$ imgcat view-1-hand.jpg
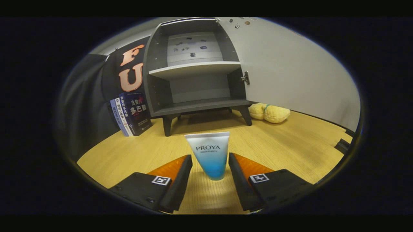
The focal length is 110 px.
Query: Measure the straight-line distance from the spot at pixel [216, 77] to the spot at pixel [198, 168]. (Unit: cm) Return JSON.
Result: {"estimate_cm": 64.5}
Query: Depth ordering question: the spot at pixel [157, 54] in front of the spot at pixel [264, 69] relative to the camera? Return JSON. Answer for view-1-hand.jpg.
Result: {"estimate": false}
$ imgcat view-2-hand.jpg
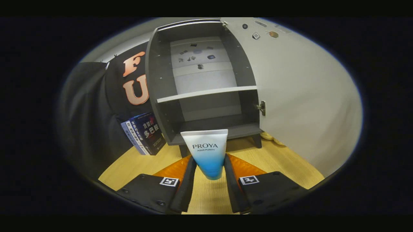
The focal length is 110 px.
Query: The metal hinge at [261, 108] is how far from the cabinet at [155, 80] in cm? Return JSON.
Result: {"estimate_cm": 42.4}
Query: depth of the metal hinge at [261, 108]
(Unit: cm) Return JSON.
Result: {"estimate_cm": 36.2}
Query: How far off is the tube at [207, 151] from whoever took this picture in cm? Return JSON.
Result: {"estimate_cm": 11.9}
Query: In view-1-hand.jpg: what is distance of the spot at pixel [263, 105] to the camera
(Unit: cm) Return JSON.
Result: {"estimate_cm": 42.2}
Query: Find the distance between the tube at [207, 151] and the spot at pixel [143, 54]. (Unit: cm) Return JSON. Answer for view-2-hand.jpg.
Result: {"estimate_cm": 106.2}
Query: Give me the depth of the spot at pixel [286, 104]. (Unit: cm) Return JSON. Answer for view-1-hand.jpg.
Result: {"estimate_cm": 21.4}
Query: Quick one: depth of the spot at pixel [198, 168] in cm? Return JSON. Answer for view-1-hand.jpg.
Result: {"estimate_cm": 21.5}
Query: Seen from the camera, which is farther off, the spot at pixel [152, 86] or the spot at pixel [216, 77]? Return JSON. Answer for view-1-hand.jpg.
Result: {"estimate": "spot at pixel [216, 77]"}
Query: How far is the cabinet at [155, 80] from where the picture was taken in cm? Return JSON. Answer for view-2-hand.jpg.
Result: {"estimate_cm": 33.8}
